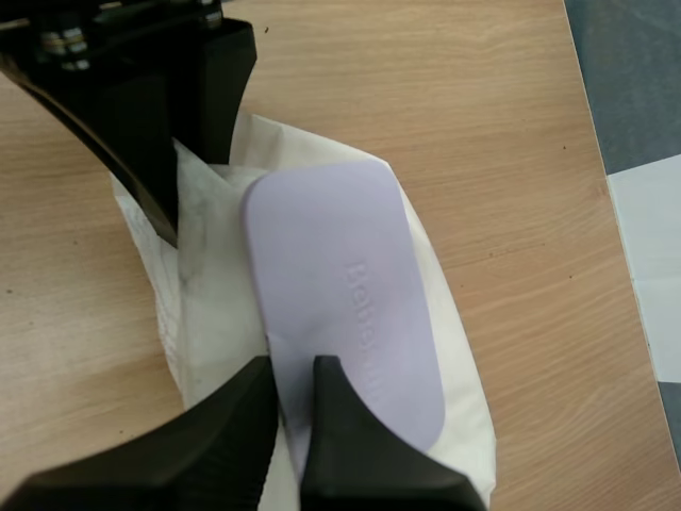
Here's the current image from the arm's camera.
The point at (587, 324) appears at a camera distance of two hundred seventy-eight millimetres.
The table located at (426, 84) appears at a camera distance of two hundred forty-nine millimetres.
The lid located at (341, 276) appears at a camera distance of one hundred thirty-seven millimetres.
